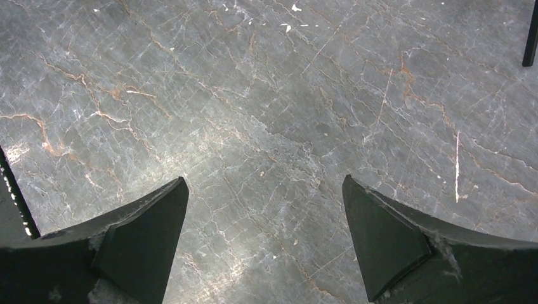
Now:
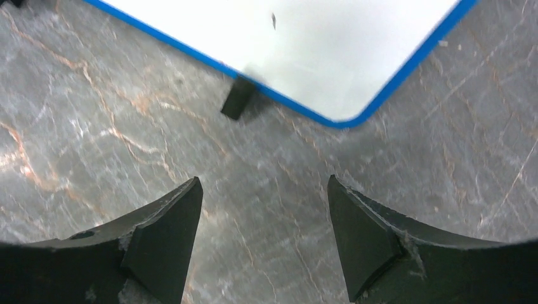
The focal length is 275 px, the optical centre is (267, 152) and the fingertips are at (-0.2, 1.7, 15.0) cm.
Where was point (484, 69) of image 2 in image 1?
[337, 35]
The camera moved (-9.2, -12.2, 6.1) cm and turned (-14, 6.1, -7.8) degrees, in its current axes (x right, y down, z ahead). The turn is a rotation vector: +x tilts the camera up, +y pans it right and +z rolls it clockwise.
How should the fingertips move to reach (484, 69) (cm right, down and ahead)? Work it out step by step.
Same point in image 1: (337, 35)
Lens distortion: small
With the camera's turn undone = (337, 35) rotated by (14, -6.1, 7.8) degrees = (336, -40)
Shift in x = 336 - 484 = -148 px
Pixels from centre = 336 - 267 = 69 px
Depth = (focal length · move right - pixels from centre · move ahead) / shift = (275 · (-9.2) - 69 · 6.1) / (-148) = (-2530 - 420.9) / (-148) = -2950.9 / (-148) = 19.9 cm
Right of the camera ≈ 15.9 cm
Down from the camera ≈ -6.1 cm
Offset = (right, down, depth) - fingertips = (15.9, -6.1, 19.9) - (-0.2, 1.7, 15.0) = (16.1, -7.8, 4.9) cm
If I closed now, would that point be between the fingertips? no
